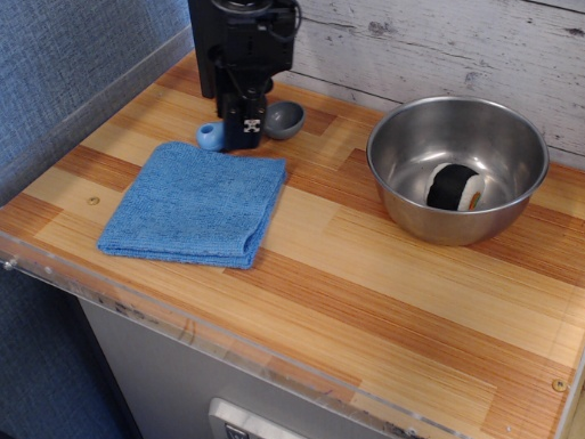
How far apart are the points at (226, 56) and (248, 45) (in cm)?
1.7
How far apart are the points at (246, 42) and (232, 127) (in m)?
0.059
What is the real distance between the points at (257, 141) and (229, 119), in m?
0.034
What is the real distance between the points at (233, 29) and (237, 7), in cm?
1.6
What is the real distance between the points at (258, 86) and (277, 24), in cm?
4.3
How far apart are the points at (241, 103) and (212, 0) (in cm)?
6.9
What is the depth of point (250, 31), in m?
0.462
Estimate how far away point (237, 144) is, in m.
0.511
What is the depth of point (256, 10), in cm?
44.7
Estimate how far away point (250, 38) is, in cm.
46.6
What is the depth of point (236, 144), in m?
0.510
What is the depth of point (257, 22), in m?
0.459
